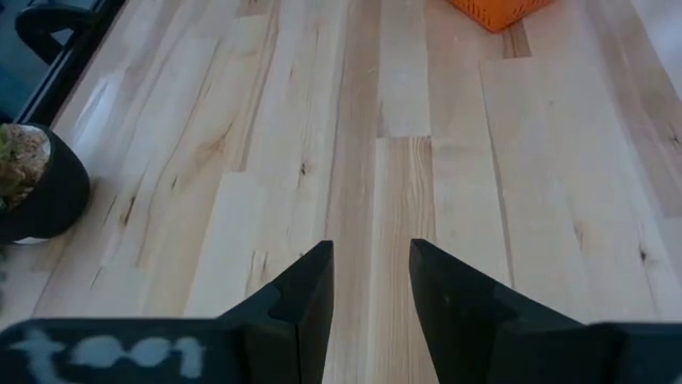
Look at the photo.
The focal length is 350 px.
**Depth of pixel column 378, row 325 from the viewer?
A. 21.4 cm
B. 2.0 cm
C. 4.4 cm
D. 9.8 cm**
A

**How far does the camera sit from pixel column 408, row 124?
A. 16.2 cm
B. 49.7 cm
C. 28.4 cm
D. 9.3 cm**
C

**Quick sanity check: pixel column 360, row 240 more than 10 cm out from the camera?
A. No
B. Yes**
B

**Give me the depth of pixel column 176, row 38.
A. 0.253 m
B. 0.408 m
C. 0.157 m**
B

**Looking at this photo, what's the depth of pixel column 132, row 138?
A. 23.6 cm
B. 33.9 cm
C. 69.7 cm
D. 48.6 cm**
B

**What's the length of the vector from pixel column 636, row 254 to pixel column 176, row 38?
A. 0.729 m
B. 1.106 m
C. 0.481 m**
C

